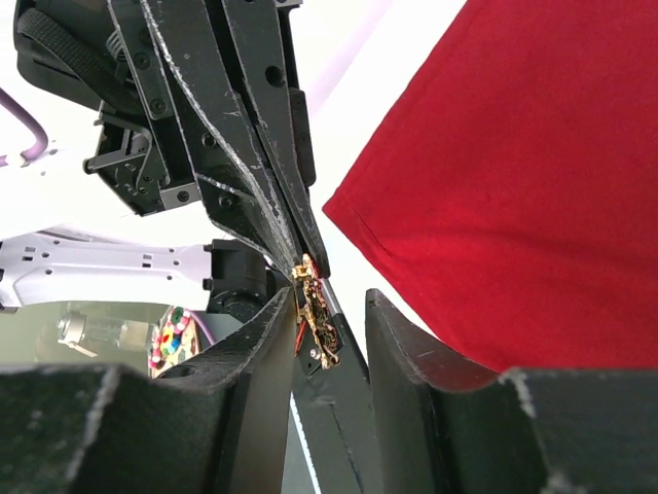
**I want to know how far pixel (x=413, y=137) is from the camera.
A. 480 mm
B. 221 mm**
A

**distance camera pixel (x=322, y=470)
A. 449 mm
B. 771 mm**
A

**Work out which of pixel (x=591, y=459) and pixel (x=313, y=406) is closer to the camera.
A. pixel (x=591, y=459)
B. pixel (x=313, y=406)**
A

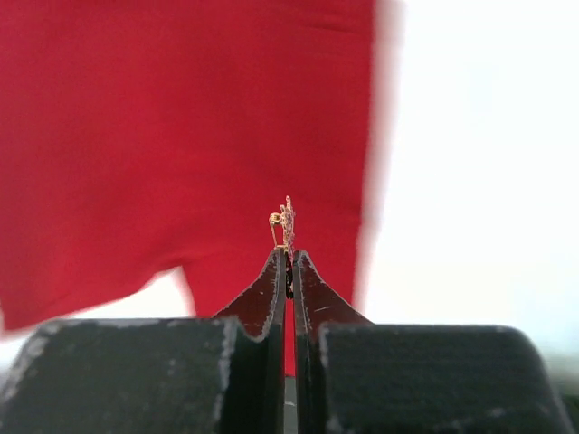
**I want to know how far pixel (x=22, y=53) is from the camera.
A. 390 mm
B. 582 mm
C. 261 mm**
A

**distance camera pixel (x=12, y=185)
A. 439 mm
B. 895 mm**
A

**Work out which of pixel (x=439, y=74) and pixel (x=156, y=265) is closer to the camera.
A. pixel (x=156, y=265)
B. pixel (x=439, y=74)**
B

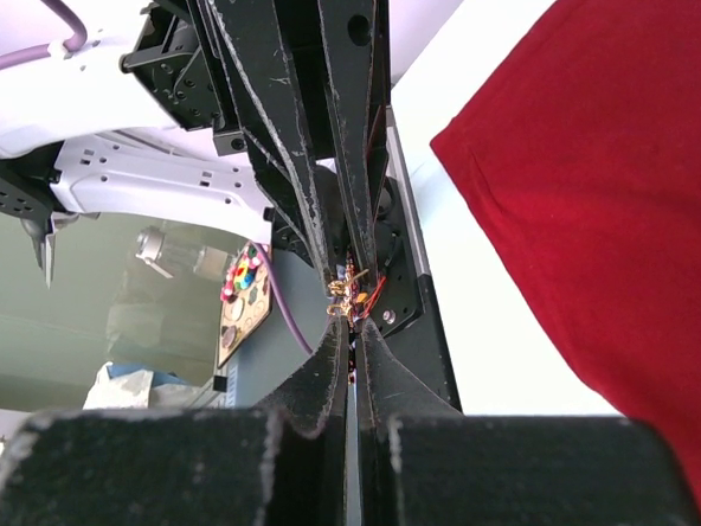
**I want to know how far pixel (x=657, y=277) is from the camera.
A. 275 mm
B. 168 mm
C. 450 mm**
A

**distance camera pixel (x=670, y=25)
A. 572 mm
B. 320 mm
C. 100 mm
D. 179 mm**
B

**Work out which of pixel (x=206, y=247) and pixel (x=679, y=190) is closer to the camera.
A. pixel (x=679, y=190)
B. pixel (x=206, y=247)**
A

